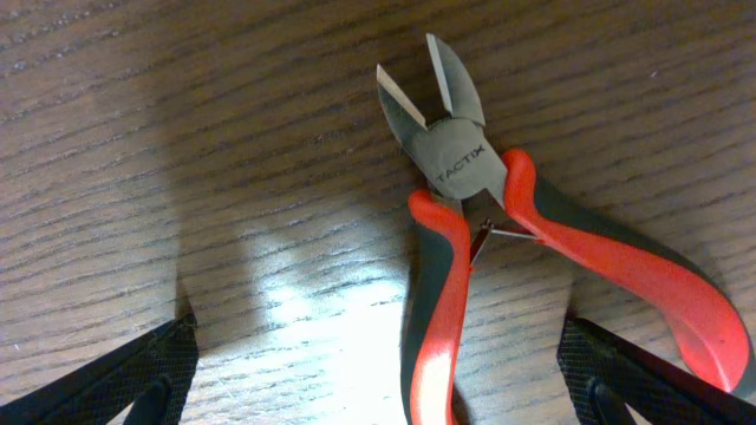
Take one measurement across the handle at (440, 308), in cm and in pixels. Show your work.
Real span ≈ 1.2 cm
Endpoints: (412, 307), (464, 309)
Span in pixels = √((464 − 412)² + (309 − 307)²) = 52 px
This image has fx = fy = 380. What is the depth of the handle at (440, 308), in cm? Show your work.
Distance = focal length × real span ÷ span in pixels = 380 × 1.2 ÷ 52 = 8.8 cm
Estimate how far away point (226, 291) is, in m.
0.092
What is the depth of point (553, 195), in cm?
8.1
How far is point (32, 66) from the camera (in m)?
0.075
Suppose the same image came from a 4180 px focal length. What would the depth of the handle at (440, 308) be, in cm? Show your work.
Distance = focal length × real span ÷ span in pixels = 4180 × 1.2 ÷ 52 = 96.5 cm
